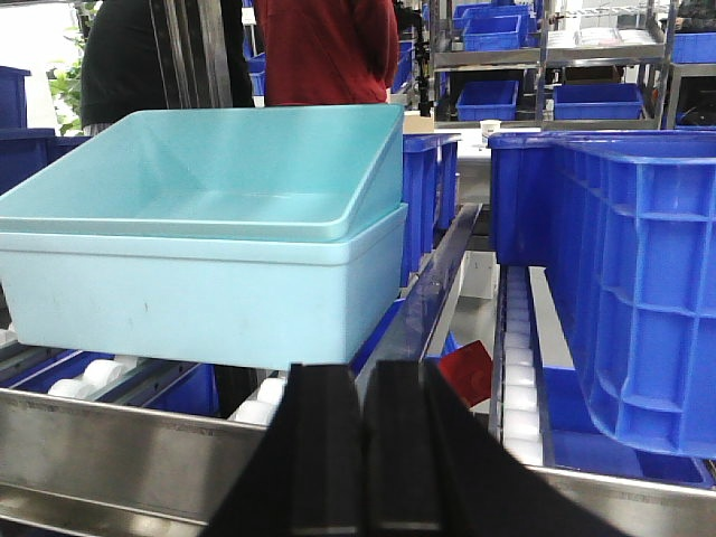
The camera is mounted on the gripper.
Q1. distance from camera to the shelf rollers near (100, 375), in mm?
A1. ~436 mm

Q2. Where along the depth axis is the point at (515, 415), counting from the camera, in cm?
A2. ~36.8 cm

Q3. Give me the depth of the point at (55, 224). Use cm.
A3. ~42.3 cm

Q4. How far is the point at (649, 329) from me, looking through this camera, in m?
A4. ~0.300 m

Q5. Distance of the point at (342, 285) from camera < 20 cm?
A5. no

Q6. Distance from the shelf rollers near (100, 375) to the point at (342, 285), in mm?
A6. ~210 mm

